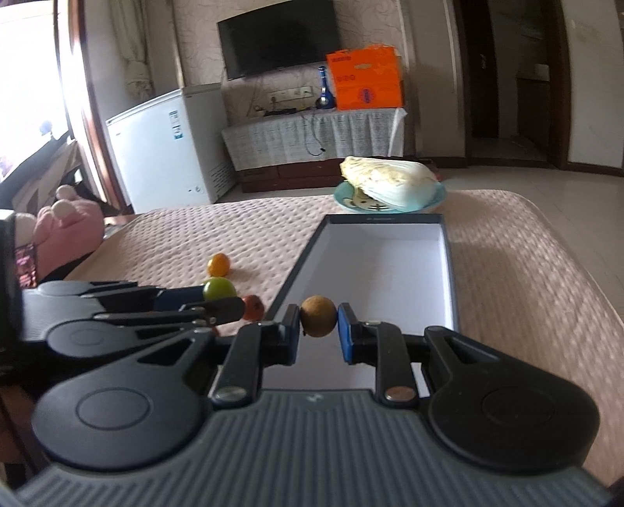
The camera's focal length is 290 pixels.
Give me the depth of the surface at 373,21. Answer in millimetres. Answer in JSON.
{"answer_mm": 1613}

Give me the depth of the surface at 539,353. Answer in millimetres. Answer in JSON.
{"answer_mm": 200}

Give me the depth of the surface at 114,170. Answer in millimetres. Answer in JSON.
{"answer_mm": 2006}

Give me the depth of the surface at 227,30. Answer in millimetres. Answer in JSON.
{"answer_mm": 1741}

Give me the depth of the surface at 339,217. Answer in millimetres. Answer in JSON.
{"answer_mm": 426}

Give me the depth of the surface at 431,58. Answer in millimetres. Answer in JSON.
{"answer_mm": 1639}

